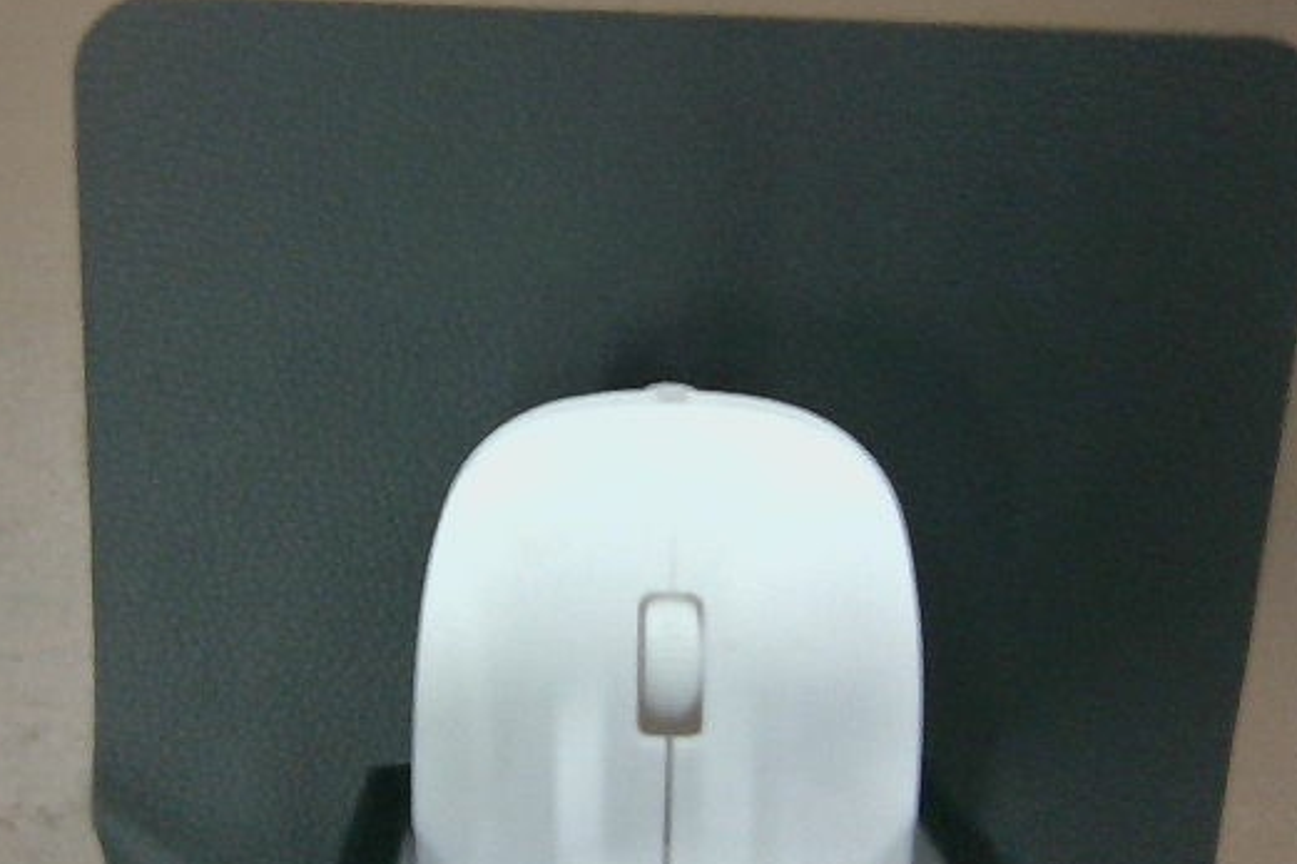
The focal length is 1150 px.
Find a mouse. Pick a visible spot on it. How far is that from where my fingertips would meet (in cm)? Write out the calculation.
Where the fingertips would meet: at (650, 828), depth ~ 16.0 cm
Mouse: at (670, 663), depth ~ 14.0 cm
Forward = object depth - fingertip depth = 14.0 - 16.0 = -2.0 cm
Right of the fingertips ~ 0.1 cm
Down from the fingertips ~ -2.7 cm
Distance = sqrt(forward**2 + right**2 + down**2) = sqrt((-2.0)**2 + 0.1**2 + (-2.7)**2) = 3.4 cm
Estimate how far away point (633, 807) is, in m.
0.141
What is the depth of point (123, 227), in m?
0.159
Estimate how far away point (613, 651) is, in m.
0.140
